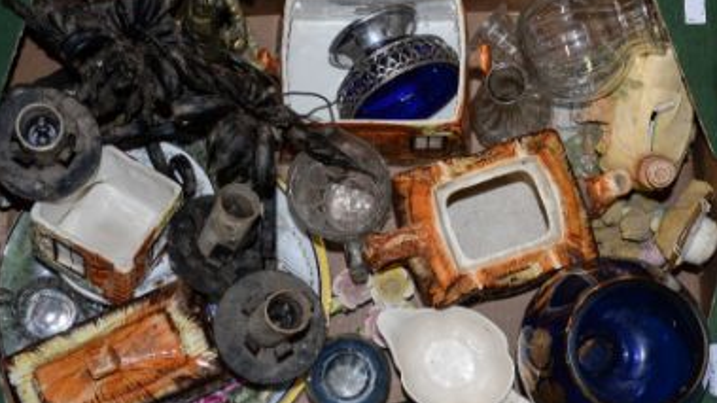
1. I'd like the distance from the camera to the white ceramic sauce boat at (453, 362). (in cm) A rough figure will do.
about 150 cm
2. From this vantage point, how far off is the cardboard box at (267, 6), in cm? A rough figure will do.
about 161 cm
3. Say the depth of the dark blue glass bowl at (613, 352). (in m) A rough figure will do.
about 1.46 m
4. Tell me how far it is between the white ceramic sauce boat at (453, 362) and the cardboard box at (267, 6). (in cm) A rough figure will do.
about 33 cm
